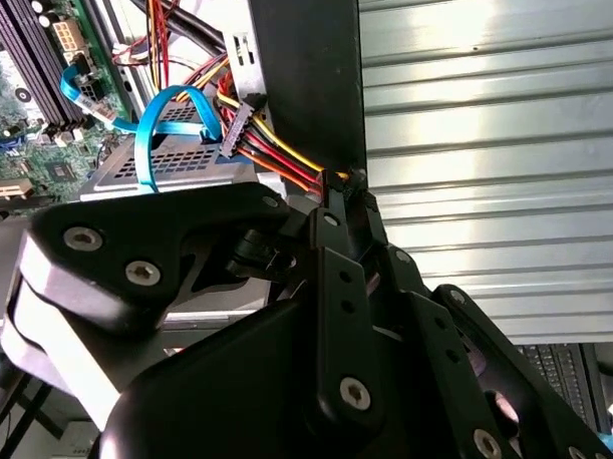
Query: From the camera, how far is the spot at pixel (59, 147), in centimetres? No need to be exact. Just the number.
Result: 35
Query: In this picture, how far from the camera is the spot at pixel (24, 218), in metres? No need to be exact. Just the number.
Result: 0.41
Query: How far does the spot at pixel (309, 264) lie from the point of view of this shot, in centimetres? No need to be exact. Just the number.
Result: 10
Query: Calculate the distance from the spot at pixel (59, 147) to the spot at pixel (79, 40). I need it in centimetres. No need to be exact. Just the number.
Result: 11
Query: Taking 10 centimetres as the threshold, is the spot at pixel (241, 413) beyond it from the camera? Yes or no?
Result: no
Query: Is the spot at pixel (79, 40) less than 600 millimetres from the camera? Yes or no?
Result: yes
